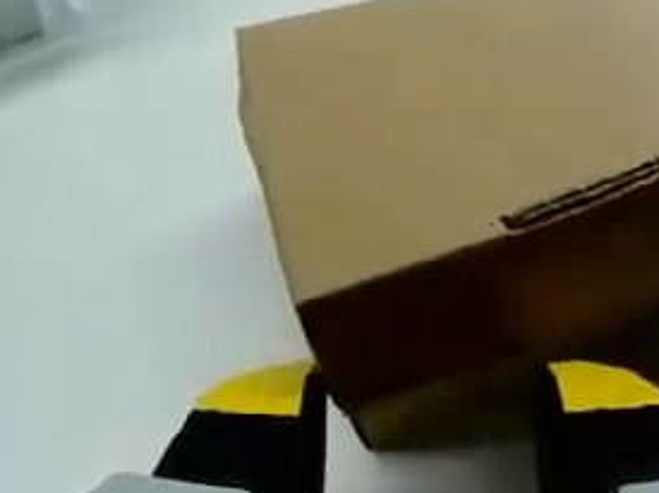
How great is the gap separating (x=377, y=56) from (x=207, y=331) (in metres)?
0.140

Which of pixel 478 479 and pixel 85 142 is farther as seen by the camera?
pixel 85 142

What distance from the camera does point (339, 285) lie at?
0.293ft

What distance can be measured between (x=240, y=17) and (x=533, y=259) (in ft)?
1.265

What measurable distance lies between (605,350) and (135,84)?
35.4 cm

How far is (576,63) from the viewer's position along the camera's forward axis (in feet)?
0.418

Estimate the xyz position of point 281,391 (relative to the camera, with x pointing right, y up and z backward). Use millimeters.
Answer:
(-11, -30, -103)

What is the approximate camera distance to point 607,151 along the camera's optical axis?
99mm

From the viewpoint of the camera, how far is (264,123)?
13.2 cm

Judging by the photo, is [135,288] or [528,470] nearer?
[528,470]

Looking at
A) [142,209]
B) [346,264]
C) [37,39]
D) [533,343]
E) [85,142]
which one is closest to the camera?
[346,264]

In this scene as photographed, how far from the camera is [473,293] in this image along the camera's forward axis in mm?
96

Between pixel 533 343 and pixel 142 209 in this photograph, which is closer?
pixel 533 343

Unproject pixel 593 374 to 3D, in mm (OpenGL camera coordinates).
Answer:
(53, -29, -94)

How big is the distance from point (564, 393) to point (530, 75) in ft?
0.285

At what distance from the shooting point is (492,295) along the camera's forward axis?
0.321ft

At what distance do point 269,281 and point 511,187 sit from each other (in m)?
0.152

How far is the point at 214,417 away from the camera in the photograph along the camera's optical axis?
94 mm

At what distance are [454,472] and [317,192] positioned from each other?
0.398 feet

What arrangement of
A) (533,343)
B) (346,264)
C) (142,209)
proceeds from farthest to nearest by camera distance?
(142,209) → (533,343) → (346,264)

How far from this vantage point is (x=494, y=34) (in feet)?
0.481

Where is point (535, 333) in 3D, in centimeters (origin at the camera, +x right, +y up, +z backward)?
(4.7, -2.2, -11.2)

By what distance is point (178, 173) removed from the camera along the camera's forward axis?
0.287m
